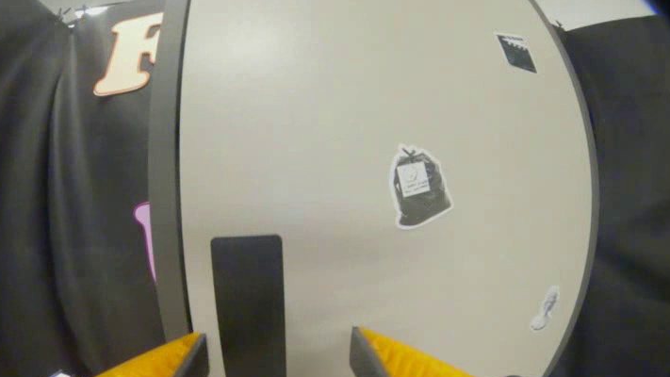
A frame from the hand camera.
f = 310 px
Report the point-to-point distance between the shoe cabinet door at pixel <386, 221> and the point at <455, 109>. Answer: About 9.7 cm.
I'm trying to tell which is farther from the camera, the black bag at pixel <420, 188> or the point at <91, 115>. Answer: The point at <91, 115>.
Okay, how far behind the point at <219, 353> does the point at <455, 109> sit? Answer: About 4.1 cm.
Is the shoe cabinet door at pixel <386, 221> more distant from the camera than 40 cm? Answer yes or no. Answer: No.
